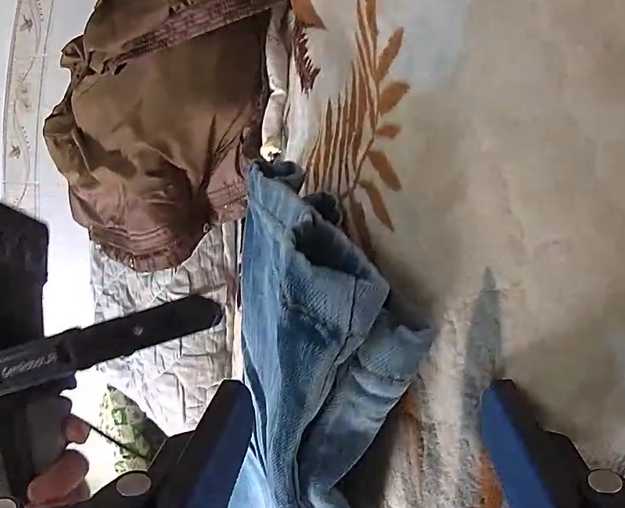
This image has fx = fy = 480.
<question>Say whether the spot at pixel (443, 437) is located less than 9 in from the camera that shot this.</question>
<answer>Yes</answer>
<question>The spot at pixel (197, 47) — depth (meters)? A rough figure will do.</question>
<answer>Maybe 0.44 m.</answer>
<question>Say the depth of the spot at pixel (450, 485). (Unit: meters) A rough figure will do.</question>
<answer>That's 0.13 m.</answer>
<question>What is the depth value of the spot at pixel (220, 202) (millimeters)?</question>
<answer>I'd estimate 526 mm.</answer>
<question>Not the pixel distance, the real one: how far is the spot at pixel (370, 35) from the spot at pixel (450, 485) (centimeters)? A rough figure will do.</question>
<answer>That's roughly 17 cm.</answer>
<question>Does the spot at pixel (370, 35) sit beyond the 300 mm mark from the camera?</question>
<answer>No</answer>
